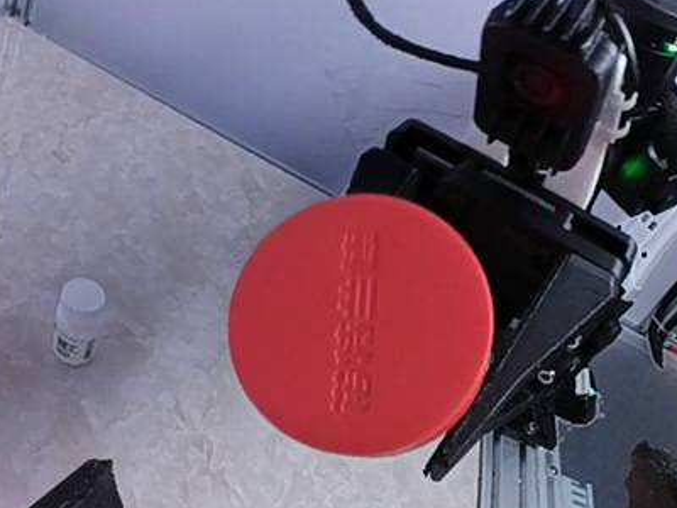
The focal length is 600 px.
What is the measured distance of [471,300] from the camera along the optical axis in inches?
4.09

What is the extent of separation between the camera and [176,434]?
392 millimetres

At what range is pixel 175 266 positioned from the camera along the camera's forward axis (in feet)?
1.654

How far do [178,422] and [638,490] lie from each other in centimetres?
35.7

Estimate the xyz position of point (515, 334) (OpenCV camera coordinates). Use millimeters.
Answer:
(52, 24, 170)

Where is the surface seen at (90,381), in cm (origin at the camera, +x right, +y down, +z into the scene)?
(-17.1, 9.0, 38.6)

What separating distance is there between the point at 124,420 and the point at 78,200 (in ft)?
0.719

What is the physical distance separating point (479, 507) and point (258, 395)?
16.28 inches

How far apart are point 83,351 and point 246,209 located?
0.264 meters

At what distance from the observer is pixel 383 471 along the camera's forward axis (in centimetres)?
44.6

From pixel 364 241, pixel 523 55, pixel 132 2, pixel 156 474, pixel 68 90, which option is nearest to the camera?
pixel 364 241

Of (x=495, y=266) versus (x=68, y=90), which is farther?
(x=68, y=90)

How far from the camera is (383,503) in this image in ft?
1.387

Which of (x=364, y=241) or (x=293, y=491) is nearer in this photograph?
(x=364, y=241)

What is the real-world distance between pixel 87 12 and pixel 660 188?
73.7 cm

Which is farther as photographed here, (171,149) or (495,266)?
(171,149)

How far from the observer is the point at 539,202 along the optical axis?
0.197 metres

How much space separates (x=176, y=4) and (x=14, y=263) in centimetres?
42.3

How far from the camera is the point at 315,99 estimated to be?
726 millimetres

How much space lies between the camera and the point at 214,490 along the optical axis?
372mm

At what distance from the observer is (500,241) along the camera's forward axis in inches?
7.83

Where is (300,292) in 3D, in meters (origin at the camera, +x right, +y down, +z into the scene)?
(-0.007, 0.007, 0.111)

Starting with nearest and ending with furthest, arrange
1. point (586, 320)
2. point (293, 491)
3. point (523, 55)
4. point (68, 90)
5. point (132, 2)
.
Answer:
point (523, 55)
point (586, 320)
point (293, 491)
point (68, 90)
point (132, 2)
